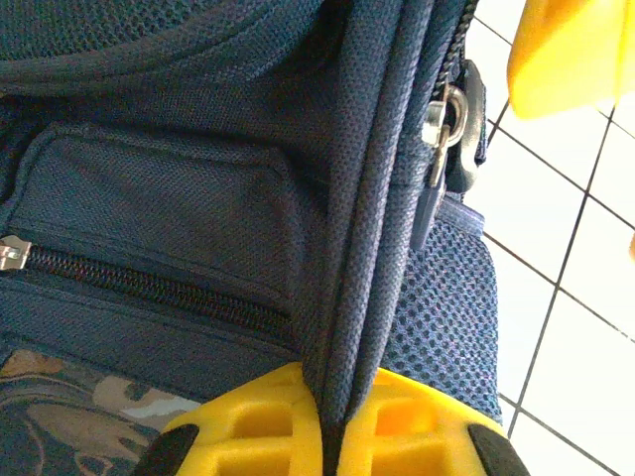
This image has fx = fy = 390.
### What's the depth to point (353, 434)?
6.0 cm

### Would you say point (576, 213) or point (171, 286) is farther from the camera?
point (576, 213)

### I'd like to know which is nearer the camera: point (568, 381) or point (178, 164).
point (178, 164)

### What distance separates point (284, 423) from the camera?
7.1 cm

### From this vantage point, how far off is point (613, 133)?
37.5 cm

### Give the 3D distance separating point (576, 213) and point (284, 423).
34.9 cm

